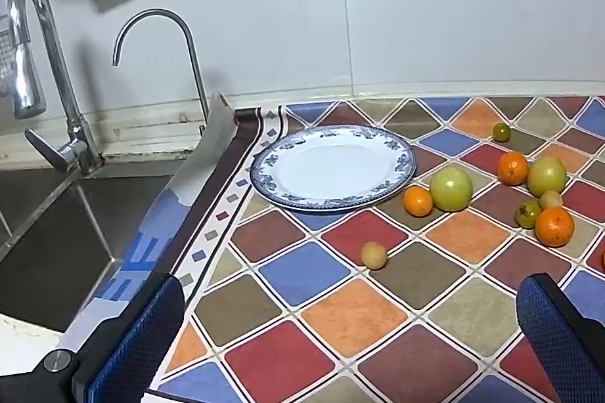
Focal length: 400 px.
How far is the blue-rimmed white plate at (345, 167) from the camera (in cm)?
52.7
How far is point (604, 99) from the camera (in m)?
0.60
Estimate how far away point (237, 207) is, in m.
0.48
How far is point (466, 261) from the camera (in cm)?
37.0
